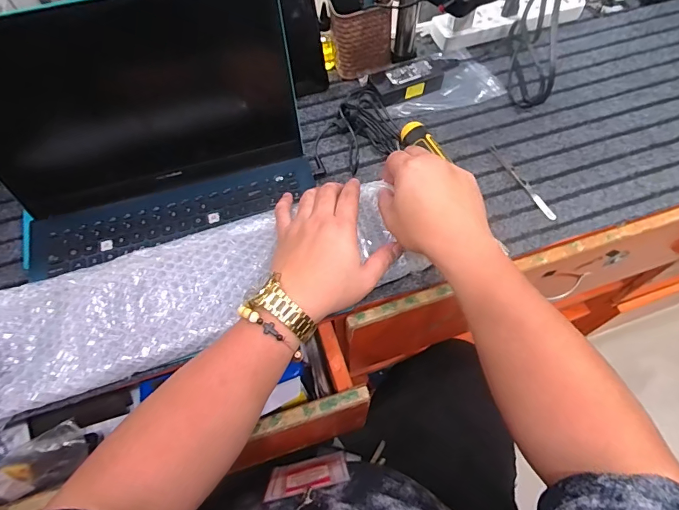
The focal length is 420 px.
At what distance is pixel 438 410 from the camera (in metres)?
0.632

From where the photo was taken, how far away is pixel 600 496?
303 millimetres

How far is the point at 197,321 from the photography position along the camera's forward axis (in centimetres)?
45.4

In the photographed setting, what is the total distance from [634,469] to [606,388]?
58 millimetres

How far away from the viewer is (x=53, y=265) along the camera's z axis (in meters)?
0.524

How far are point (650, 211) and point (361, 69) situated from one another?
0.452 m

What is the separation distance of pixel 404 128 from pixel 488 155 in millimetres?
125

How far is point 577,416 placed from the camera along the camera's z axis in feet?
1.108

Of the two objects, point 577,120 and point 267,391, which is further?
point 577,120

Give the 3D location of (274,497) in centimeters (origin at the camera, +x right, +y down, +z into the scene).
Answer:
(-7.0, 26.0, 45.5)

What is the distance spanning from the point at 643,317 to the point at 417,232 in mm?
1126

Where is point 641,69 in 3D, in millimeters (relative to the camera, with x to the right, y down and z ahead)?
(483, -297, 683)

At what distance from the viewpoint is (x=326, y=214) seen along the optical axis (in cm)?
44.2

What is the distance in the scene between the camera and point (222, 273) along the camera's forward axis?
0.469m

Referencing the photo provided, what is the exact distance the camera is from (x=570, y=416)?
13.39 inches

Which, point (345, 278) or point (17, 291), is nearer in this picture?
point (345, 278)

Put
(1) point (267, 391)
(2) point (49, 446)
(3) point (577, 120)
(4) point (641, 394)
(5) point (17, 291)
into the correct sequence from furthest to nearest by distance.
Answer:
(4) point (641, 394), (3) point (577, 120), (2) point (49, 446), (5) point (17, 291), (1) point (267, 391)

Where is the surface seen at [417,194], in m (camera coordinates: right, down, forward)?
(0.074, -0.058, 0.406)

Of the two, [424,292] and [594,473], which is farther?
[424,292]

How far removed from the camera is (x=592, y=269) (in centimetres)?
61.0

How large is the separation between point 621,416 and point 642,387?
1.031 metres

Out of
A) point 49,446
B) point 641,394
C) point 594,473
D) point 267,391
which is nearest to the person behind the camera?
point 594,473

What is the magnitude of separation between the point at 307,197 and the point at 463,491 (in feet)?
1.446
